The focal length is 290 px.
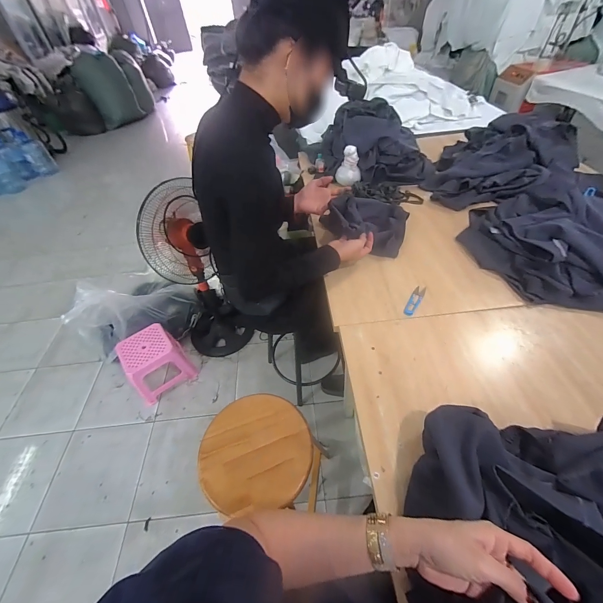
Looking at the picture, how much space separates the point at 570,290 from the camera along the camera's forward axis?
2.421 feet

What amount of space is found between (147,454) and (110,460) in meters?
0.157

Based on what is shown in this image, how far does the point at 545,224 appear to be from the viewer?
0.802m

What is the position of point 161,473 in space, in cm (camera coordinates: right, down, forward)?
(-60.0, 73.5, 122.7)

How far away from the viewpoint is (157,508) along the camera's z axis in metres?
1.151

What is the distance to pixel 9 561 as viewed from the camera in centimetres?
102.5

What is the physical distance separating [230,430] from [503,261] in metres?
0.895

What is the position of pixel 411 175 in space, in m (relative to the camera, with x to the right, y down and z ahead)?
(0.450, -0.515, 1.170)

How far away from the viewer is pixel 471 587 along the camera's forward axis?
29.3 cm

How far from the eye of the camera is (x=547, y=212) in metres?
0.837

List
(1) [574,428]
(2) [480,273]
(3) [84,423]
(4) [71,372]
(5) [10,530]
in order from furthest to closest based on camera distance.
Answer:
(4) [71,372]
(3) [84,423]
(5) [10,530]
(2) [480,273]
(1) [574,428]

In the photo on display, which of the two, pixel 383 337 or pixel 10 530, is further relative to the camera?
pixel 10 530

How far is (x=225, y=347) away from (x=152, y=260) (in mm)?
684

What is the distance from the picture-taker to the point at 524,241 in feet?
2.645

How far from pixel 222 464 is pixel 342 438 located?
2.336 ft

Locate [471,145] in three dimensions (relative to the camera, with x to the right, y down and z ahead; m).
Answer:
(0.737, -0.674, 1.239)

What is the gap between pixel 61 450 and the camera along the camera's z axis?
128.8cm

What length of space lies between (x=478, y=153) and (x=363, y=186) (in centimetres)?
46.9

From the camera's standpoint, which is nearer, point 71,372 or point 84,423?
point 84,423

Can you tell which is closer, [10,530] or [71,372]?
[10,530]

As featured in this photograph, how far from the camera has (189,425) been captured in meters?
1.344

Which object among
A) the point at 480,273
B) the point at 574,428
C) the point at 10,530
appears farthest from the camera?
the point at 10,530

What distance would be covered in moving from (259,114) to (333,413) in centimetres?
118.3
